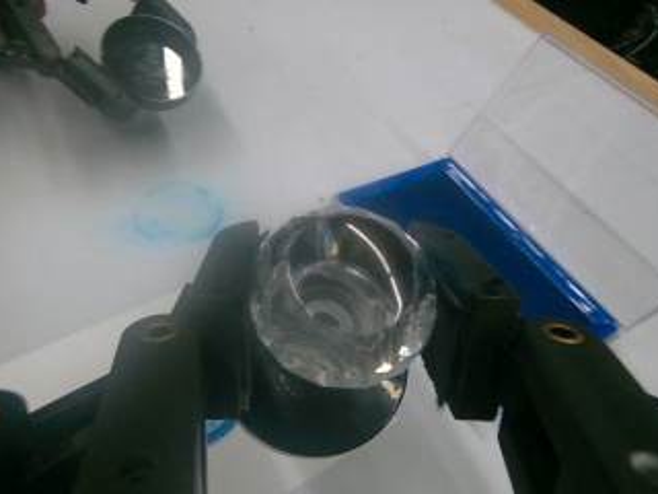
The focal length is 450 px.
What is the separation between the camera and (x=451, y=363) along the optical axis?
83mm

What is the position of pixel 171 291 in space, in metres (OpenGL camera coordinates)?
(-0.078, -0.022, -0.216)

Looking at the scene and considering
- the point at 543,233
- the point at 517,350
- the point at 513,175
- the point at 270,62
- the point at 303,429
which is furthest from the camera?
the point at 270,62

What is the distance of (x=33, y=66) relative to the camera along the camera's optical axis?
21.7 cm

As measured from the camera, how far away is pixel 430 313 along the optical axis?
8.5cm

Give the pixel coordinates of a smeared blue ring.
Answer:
(177, 210)

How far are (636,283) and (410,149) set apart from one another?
0.514ft

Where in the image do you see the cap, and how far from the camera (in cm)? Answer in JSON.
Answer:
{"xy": [155, 60], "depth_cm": 23.9}

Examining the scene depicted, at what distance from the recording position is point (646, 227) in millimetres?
302

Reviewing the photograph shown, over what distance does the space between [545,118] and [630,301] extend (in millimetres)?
114

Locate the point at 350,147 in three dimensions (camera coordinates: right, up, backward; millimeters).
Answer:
(14, 67, -303)

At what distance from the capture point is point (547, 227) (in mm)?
288

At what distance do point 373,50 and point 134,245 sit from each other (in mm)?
267

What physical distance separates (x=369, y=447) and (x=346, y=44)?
322 mm

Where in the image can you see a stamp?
(340, 299)

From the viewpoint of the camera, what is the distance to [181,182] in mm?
261

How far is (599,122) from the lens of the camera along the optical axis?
256 mm

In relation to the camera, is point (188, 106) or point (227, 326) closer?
point (227, 326)

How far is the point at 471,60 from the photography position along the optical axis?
39.9 centimetres

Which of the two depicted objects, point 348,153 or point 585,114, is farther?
point 348,153
